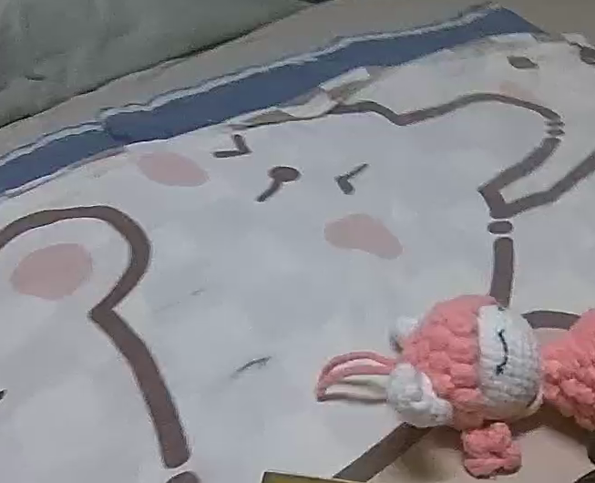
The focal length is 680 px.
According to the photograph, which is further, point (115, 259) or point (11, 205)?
point (11, 205)

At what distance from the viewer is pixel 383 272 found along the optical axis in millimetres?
347

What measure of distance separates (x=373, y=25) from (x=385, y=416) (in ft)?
1.550

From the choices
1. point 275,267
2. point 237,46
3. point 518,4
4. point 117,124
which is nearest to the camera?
point 275,267

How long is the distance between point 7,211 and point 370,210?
21.7 cm

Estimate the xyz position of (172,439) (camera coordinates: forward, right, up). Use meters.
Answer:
(0.268, -0.052, -0.079)

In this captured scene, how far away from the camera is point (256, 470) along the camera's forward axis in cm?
25.4

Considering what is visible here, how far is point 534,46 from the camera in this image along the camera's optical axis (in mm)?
549

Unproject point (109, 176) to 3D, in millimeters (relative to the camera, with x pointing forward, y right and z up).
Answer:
(416, -116, 45)

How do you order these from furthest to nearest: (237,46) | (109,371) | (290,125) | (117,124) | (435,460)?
1. (237,46)
2. (117,124)
3. (290,125)
4. (109,371)
5. (435,460)

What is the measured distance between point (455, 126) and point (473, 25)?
0.749ft

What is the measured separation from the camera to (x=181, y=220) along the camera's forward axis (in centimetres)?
38.5

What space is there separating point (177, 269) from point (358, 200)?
0.113 metres

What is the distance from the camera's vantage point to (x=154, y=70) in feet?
1.971

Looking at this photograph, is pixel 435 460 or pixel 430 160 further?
pixel 430 160

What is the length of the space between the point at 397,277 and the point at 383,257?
0.054 feet

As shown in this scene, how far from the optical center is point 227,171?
42.1cm

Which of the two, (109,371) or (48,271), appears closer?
(109,371)

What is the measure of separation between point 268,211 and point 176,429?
0.155m

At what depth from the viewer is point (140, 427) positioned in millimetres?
273

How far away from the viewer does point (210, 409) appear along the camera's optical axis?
0.279 metres

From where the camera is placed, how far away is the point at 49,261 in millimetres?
360

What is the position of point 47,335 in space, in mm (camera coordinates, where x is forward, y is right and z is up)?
(318, -123, -41)
